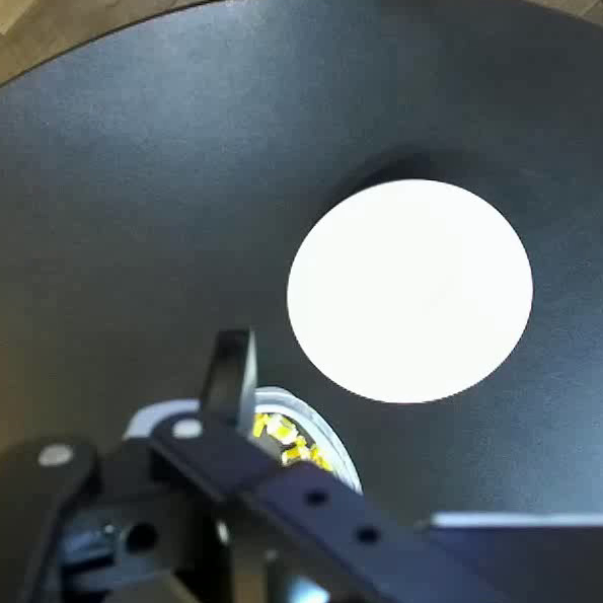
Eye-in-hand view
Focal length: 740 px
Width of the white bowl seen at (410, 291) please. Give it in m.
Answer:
0.177 m
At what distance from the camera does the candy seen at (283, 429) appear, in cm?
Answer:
61.5 cm
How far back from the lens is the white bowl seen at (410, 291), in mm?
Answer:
559 mm
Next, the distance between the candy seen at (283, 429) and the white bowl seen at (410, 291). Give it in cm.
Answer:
16.1 cm
